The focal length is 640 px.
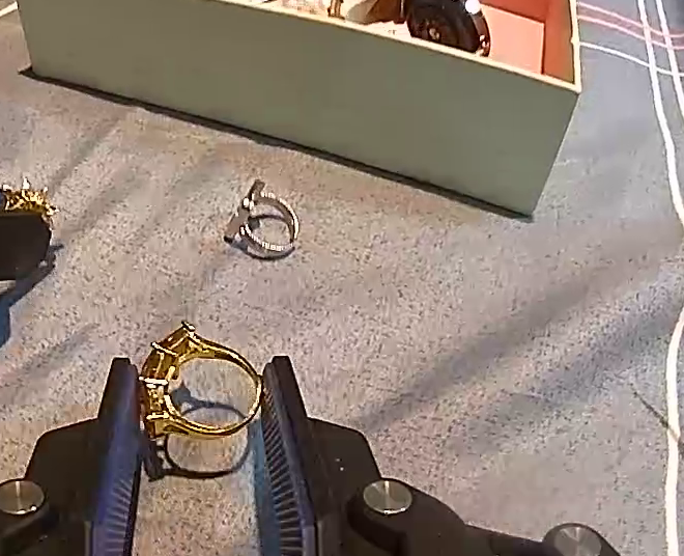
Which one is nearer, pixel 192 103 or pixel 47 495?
pixel 47 495

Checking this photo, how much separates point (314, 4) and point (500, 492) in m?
0.222

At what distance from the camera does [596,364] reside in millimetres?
156

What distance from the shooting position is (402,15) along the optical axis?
0.247m

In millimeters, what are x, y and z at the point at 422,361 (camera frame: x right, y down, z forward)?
(20, 21, 157)

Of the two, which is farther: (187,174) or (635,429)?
(187,174)

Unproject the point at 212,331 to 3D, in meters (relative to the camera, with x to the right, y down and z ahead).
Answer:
(-0.032, 0.013, 0.155)

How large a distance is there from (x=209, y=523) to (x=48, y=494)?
0.184 feet

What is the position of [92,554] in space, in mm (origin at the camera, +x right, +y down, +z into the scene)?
(-27, 33, 66)

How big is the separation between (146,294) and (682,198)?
0.601 ft

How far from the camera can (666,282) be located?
0.556 feet

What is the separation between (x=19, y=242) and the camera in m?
0.142

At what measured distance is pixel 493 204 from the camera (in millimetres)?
200

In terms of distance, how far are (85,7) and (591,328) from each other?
18.8 centimetres

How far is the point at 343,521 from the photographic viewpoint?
79mm

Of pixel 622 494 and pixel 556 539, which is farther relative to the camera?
pixel 622 494

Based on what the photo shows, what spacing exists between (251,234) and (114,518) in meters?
0.111

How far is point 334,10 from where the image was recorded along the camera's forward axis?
0.228 metres

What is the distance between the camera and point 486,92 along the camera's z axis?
0.568 ft

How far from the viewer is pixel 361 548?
0.248 feet

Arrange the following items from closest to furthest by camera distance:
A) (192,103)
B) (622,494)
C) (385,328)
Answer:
(622,494)
(385,328)
(192,103)

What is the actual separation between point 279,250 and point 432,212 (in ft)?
0.165

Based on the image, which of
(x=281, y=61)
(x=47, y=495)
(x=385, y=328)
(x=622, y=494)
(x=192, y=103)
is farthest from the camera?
(x=192, y=103)
